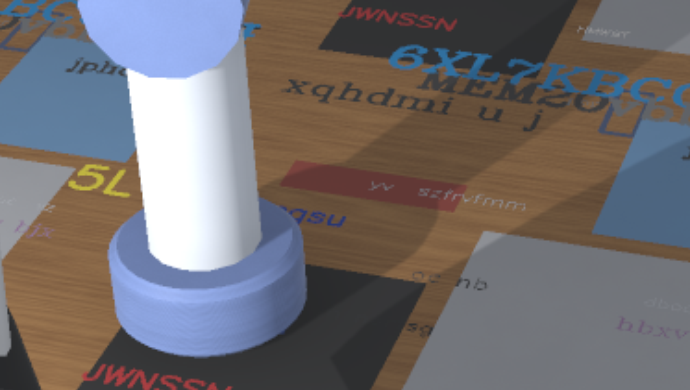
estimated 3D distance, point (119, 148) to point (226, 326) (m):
0.180
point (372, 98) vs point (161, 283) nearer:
point (161, 283)
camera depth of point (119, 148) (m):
1.054
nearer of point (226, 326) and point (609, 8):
point (226, 326)
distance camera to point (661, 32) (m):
1.124
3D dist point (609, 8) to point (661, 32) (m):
0.037
